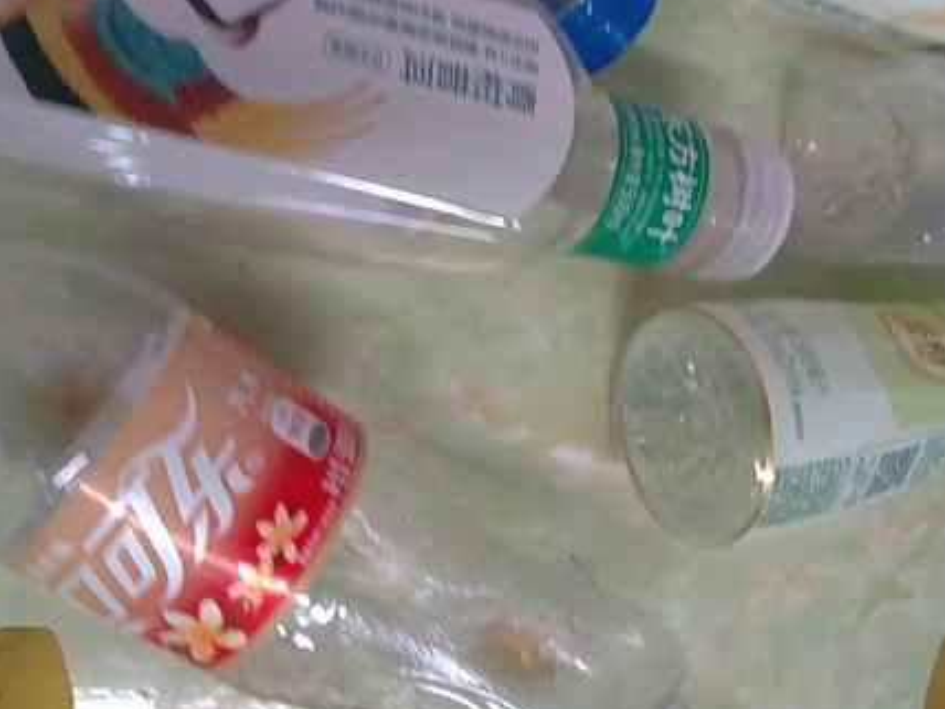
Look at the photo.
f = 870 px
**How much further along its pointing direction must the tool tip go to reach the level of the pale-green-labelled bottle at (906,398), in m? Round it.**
Looks like 0.12 m.

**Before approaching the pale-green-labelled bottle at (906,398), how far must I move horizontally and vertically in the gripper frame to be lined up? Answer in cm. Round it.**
It's 11 cm to the right and 5 cm down.

